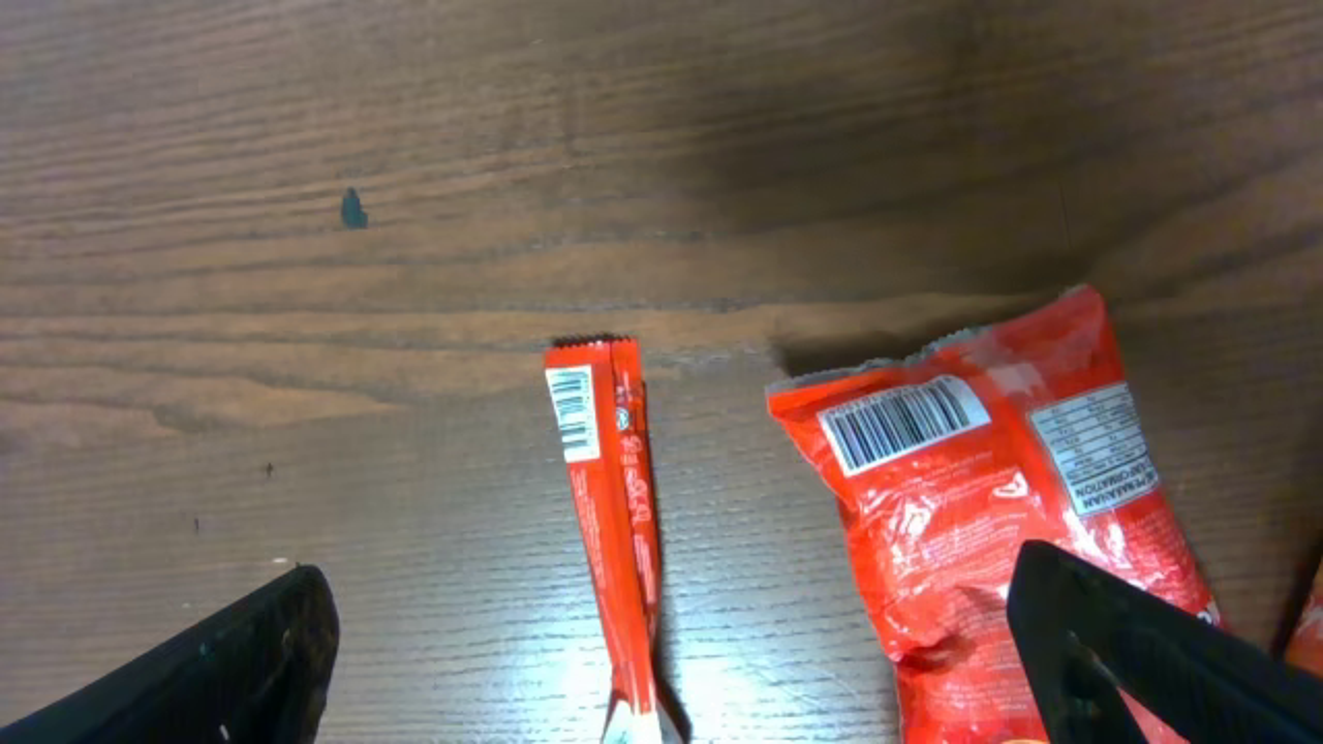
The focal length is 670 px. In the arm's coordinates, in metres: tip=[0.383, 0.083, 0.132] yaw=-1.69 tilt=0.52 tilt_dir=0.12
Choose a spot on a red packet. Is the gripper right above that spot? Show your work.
Red packet: pixel (594, 368)
Spot straight below the gripper: (710, 500)
Error right in the picture ≈ -0.041 m
Error up in the picture ≈ 0.045 m
Picture right, in the arm's axes = (cos(yaw), sin(yaw)) = (cos(-1.69), sin(-1.69)) = (-0.119, -0.993)
Picture up, in the arm's axes = (-sin(yaw), cos(yaw)) = (0.993, -0.119)
Move = error right × picture right + error up × picture up = -0.041 × (-0.119, -0.993) + 0.045 × (0.993, -0.119) = (0.050, 0.035) m
Goal = tip + move = (0.383, 0.083) + (0.050, 0.035) = (0.433, 0.118) m
Length of the move = √(0.050² + 0.035²) = 0.061 m
Lined up (within 0.02 m)? 0.061 ≥ 0.02, so no
